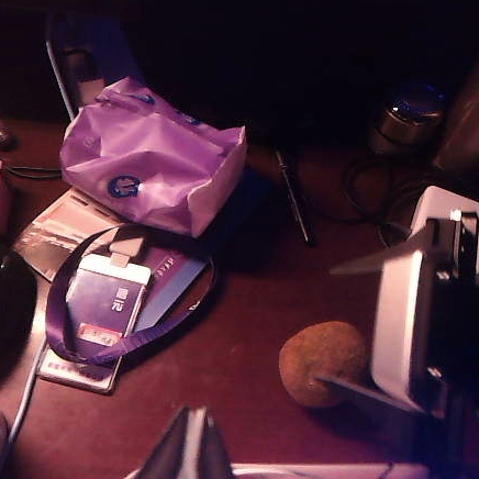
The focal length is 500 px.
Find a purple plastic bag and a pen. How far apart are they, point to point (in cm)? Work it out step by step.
Purple plastic bag: at (159, 166), depth ≈ 40.5 cm
Pen: at (289, 174), depth ≈ 51.4 cm
Gap across the image ≈ 11.6 cm
Depth gap = 51.4 − 40.5 = 10.9 cm
Total distance = √(gap across the image² + depth gap²) = √(11.6² + 10.9²) = 15.9 cm
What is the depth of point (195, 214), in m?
0.411
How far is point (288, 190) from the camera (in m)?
0.503
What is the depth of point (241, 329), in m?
0.427
